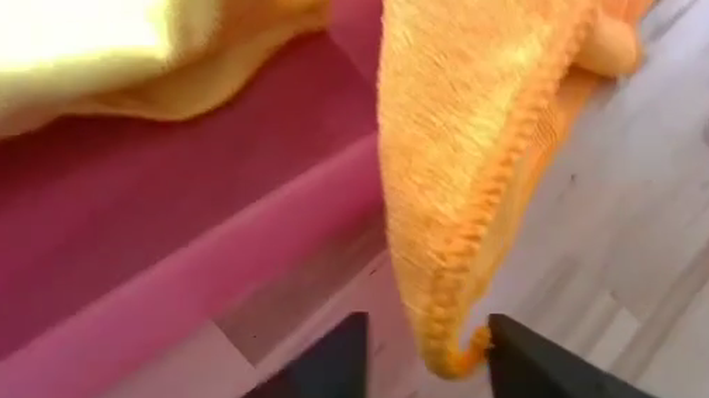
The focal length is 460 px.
With the gripper as reference, the yellow towel at (45, 58) sits to the left.
The approach-axis offset between the TCP and the pink tray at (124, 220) is 2.1 in.
Measured along the approach axis, the fingertips are short of the yellow towel at (45, 58) by 1.4 in.
In the gripper frame, the vertical correction needed to align with the pink tray is 0.6 in up.
The lateral correction needed for the pink tray is to the left.
On the wrist cam picture, the yellow towel at (45, 58) is away from where the fingers aim, vertically, by 2.5 in up.
